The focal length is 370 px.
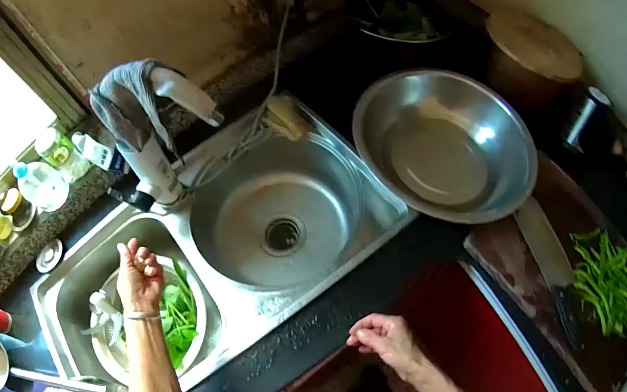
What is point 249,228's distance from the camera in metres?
0.852

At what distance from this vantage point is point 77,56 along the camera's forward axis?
0.517 m

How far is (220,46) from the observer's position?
71.3 cm

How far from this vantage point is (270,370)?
535 millimetres

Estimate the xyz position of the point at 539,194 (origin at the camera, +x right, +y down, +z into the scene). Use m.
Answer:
(0.435, -0.028, 0.610)

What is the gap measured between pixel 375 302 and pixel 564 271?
36.4 centimetres

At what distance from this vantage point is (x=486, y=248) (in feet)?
1.920

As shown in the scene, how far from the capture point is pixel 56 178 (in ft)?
2.111

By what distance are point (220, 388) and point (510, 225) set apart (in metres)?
0.579

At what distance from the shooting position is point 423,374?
0.430 meters

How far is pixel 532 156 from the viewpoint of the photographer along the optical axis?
0.597 meters

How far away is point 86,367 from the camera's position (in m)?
0.597

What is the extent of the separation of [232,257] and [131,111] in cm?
45.9

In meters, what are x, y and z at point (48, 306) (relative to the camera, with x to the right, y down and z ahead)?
(-0.587, 0.217, 0.630)

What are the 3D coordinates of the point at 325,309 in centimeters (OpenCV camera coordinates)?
(2.2, 18.5, 58.1)
